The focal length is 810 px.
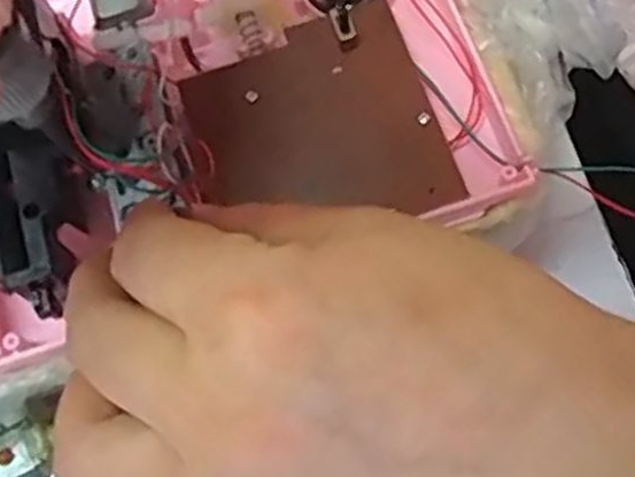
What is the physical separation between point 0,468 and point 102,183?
87mm

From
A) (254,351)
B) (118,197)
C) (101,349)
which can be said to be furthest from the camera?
(118,197)

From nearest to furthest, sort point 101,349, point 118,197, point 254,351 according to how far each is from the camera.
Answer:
point 254,351 → point 101,349 → point 118,197

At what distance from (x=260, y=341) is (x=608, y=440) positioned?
0.075 m

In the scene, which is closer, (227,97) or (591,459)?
(591,459)

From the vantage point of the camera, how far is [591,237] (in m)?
0.266

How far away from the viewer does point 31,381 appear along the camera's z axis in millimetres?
227

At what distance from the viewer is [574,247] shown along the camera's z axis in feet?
0.873

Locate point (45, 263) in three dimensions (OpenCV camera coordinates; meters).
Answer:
(-0.074, 0.007, 0.225)

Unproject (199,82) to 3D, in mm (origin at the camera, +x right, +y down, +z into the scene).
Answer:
(-37, -49, 256)

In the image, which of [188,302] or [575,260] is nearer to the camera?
[188,302]

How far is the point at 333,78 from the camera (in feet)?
0.831

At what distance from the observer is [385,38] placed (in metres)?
0.255

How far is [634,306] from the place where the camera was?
25.6 cm

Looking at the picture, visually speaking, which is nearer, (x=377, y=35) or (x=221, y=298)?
(x=221, y=298)

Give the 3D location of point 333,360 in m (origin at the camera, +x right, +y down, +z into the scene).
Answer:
(0.003, 0.024, 0.160)

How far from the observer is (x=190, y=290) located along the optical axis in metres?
0.169

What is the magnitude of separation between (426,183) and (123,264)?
0.312 feet

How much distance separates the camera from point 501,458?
0.550 ft

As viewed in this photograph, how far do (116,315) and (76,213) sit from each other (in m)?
0.069

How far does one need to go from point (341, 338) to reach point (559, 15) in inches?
6.08

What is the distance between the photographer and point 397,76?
251 mm

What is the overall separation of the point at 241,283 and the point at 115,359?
1.63 inches
